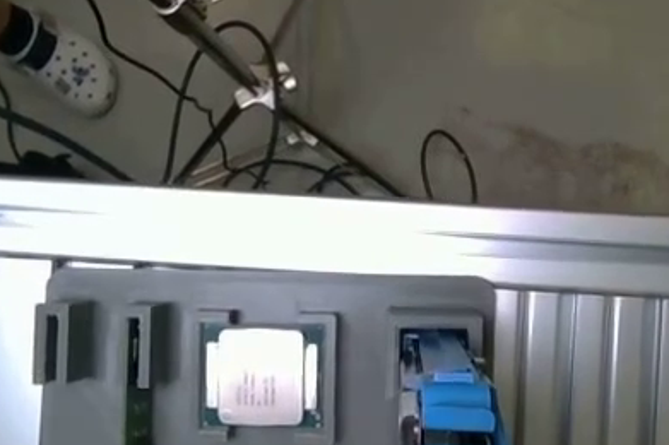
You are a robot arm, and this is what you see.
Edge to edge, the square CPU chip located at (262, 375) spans 2 in.
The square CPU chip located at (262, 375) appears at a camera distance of 11 in.
